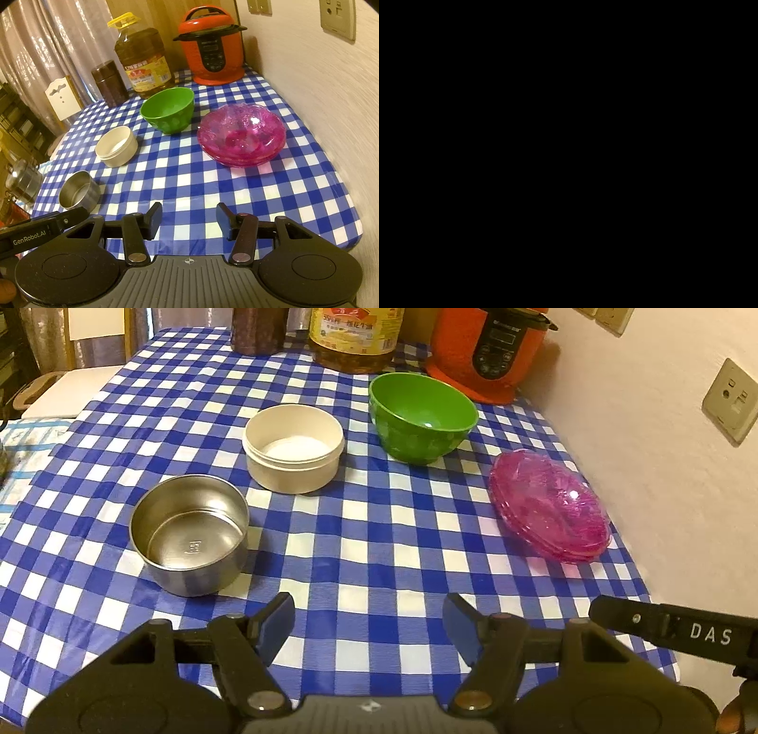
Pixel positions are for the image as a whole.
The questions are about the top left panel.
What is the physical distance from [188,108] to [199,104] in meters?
0.134

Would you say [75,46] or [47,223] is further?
[75,46]

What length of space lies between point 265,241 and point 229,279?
226 millimetres

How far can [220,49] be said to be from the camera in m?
0.462

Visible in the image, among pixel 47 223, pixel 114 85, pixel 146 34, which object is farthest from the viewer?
pixel 114 85

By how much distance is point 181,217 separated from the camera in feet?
1.001

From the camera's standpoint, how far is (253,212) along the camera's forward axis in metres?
0.276

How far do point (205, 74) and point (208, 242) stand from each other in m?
0.524

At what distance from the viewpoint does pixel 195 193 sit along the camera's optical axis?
0.332 meters

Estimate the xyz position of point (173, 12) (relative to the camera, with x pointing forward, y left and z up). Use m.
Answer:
(0.517, 0.062, 0.609)

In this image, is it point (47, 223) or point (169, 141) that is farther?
point (169, 141)

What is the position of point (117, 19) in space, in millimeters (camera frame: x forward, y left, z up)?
(393, 228, 465)

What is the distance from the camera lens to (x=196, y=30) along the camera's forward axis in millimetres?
438

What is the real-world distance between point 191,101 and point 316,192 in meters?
0.332

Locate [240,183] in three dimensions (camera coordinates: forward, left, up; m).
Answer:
(0.319, -0.096, -0.036)

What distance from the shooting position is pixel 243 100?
0.486 metres

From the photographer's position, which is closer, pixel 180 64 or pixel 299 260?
pixel 299 260

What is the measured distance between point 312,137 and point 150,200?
384mm

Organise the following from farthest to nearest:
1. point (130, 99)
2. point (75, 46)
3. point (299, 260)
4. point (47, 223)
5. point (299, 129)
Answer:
point (75, 46)
point (130, 99)
point (299, 129)
point (47, 223)
point (299, 260)

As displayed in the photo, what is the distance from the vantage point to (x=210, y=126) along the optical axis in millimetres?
384

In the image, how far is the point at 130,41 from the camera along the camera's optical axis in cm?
46.7

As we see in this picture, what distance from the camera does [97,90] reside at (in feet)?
5.100

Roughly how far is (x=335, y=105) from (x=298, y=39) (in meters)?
0.175
